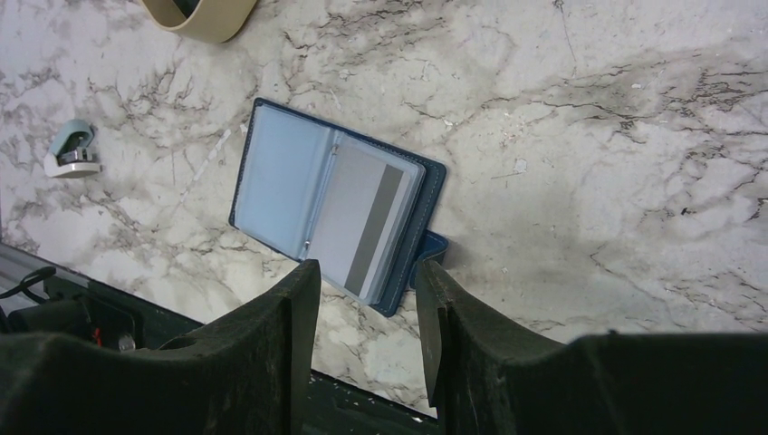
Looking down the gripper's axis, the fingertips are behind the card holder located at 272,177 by 124 mm.
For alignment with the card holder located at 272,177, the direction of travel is left.
